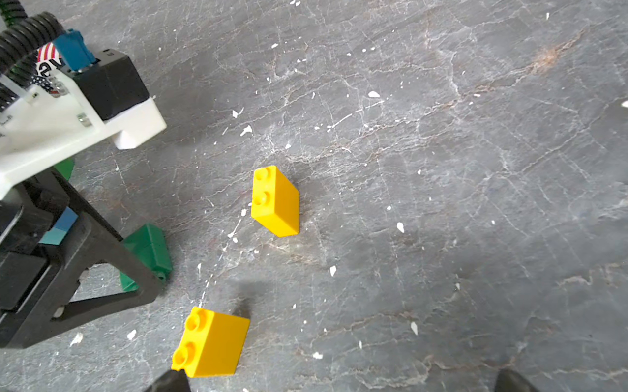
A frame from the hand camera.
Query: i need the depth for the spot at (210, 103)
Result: 0.322 m
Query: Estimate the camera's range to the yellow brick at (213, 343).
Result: 0.192 m
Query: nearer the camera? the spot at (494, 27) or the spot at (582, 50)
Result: the spot at (582, 50)
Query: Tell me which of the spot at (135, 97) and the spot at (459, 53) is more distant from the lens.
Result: the spot at (459, 53)
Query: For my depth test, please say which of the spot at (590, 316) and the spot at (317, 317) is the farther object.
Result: the spot at (317, 317)
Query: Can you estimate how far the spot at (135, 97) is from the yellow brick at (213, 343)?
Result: 0.134 m
